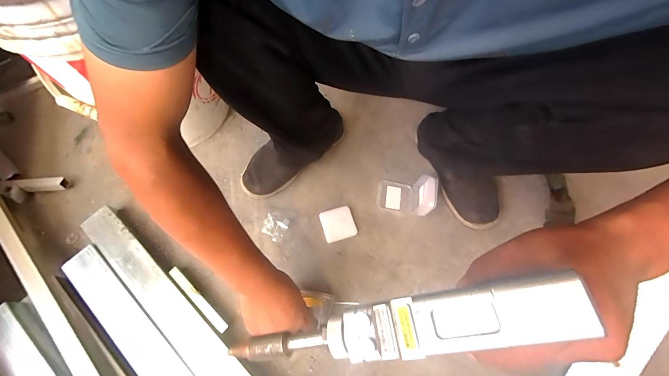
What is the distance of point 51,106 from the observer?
0.77 meters

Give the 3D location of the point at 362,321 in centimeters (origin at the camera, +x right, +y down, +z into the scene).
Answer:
(1.8, 8.3, 18.4)

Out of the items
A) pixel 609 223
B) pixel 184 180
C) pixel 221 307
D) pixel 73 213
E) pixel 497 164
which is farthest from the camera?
pixel 73 213

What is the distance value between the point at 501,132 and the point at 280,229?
41.6 centimetres

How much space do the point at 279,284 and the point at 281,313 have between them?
0.04m

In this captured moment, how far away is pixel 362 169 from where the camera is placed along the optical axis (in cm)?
65.2

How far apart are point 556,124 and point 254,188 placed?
0.49 metres

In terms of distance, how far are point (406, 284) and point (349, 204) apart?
0.19 meters

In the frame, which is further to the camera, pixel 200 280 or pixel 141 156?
pixel 200 280

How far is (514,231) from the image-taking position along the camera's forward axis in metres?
0.57

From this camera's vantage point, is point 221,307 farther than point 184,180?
Yes

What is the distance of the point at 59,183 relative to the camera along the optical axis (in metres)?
0.64

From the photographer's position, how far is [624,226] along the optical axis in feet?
0.68

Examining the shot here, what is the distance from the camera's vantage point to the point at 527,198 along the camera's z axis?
608mm

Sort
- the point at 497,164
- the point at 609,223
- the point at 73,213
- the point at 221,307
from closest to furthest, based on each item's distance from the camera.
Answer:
the point at 609,223, the point at 497,164, the point at 221,307, the point at 73,213

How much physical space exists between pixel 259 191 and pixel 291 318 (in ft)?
0.89

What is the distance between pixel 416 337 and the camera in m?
0.17

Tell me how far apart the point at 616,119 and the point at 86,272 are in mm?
786

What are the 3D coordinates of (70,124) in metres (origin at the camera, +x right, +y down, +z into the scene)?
(-0.658, -0.159, 0.736)

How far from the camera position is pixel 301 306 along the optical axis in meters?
0.42

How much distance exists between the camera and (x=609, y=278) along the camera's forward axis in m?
0.19

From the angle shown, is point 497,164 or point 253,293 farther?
point 497,164

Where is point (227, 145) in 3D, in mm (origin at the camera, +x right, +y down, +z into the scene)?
(-248, -99, 689)
